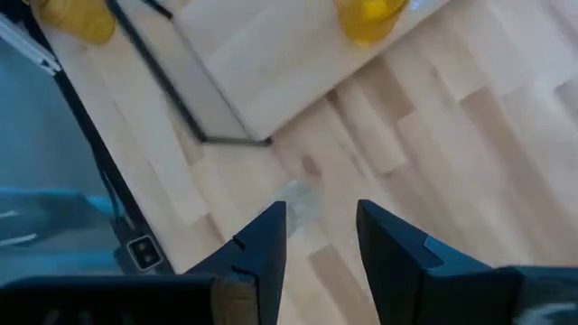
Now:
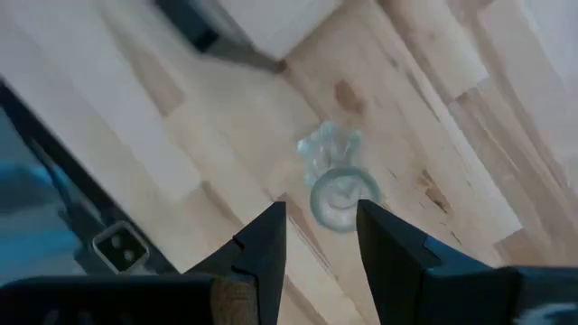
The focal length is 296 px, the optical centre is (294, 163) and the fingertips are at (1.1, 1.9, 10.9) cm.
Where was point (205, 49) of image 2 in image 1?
[205, 140]
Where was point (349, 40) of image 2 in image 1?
[313, 129]
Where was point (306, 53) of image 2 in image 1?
[285, 135]
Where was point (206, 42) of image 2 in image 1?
[204, 138]
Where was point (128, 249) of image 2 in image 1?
[148, 255]
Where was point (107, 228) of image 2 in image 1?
[138, 238]
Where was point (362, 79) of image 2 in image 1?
[320, 155]
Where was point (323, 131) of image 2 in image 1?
[292, 186]
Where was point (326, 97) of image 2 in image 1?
[296, 164]
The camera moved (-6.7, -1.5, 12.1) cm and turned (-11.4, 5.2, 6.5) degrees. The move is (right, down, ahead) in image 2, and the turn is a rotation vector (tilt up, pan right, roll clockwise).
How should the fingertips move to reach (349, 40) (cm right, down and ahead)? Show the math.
Same point in image 1: (313, 129)
Lens distortion: small
Without the rotation = (313, 129) rotated by (11.4, -5.2, -6.5) degrees = (279, 67)
Parallax in x = 279 - 349 = -70 px
Pixels from centre = 279 - 294 = -15 px
Depth = (focal length · move right - pixels from centre · move ahead) / parallax = (296 · (-6.7) - (-15) · 12.1) / (-70) = (-1983.2 - (-181.5)) / (-70) = -1801.7 / (-70) = 25.7 cm
Right of the camera = (x - centre x) · depth / focal length = (349 - 294) · 25.7 / 296 = 4.8 cm
Down from the camera = (y - centre y) · depth / focal length = (40 - 163) · 25.7 / 296 = -10.7 cm
Offset = (right, down, depth) - fingertips = (4.8, -10.7, 25.7) - (1.1, 1.9, 10.9) = (3.7, -12.6, 14.8) cm
If I closed now, would that point be between the fingertips? no
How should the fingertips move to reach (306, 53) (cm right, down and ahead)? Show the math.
Same point in image 1: (285, 135)
Lens distortion: small
Without the rotation = (285, 135) rotated by (11.4, -5.2, -6.5) degrees = (250, 76)
Parallax in x = 250 - 306 = -56 px
Pixels from centre = 250 - 294 = -44 px
Depth = (focal length · move right - pixels from centre · move ahead) / parallax = (296 · (-6.7) - (-44) · 12.1) / (-56) = (-1983.2 - (-532.4)) / (-56) = -1450.8 / (-56) = 25.9 cm
Right of the camera = (x - centre x) · depth / focal length = (306 - 294) · 25.9 / 296 = 1.0 cm
Down from the camera = (y - centre y) · depth / focal length = (53 - 163) · 25.9 / 296 = -9.6 cm
Offset = (right, down, depth) - fingertips = (1.0, -9.6, 25.9) - (1.1, 1.9, 10.9) = (-0.1, -11.5, 15.0) cm
If I closed now, would that point be between the fingertips? no
